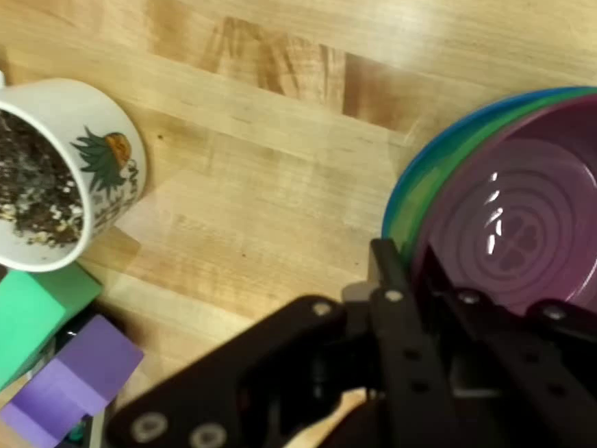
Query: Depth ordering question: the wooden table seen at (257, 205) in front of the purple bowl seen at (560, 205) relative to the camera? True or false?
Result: false
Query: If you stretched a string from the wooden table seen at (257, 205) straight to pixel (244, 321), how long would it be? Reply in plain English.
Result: Just about 3.0 inches.
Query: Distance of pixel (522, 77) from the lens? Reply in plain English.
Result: That's 7.8 inches.
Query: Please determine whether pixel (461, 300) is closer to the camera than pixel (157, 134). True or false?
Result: true
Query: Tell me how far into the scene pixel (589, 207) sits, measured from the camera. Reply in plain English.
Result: Somewhere near 7.8 inches.
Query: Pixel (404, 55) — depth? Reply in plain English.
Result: Approximately 8.1 inches.
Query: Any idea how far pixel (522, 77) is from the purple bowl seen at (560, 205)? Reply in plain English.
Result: I get 2.1 inches.
